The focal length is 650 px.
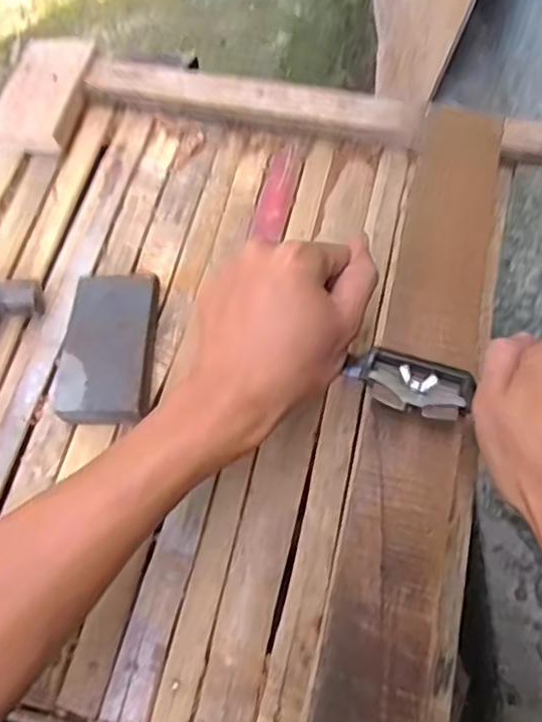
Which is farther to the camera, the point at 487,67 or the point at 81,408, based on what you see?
the point at 487,67

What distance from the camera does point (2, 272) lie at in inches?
16.96

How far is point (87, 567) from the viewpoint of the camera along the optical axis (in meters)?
0.27

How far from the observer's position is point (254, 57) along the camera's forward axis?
3.403 ft

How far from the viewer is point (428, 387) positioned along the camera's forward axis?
322 millimetres

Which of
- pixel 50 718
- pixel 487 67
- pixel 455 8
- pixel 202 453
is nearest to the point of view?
pixel 202 453

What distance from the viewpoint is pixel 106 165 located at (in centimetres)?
46.2

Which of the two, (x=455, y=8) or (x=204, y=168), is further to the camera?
(x=455, y=8)

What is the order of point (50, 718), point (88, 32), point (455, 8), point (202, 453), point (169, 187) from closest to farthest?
point (202, 453), point (50, 718), point (169, 187), point (455, 8), point (88, 32)

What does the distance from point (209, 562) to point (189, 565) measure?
0.036ft

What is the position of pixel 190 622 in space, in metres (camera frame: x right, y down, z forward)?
(-0.043, 0.139, 0.349)

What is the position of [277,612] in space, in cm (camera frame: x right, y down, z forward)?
(0.3, 13.4, 35.0)

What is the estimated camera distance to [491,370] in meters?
0.32

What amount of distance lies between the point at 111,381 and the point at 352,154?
0.23 meters

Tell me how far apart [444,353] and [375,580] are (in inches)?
4.75

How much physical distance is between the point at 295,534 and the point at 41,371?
185 mm

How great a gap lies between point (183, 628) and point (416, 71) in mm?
749

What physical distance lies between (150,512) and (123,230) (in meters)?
0.23

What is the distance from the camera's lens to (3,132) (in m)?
0.46

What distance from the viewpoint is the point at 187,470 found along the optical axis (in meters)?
0.29

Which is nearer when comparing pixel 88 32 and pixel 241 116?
pixel 241 116

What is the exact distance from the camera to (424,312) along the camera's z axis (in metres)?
0.36

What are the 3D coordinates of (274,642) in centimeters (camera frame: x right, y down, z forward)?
(0.2, 14.7, 34.4)
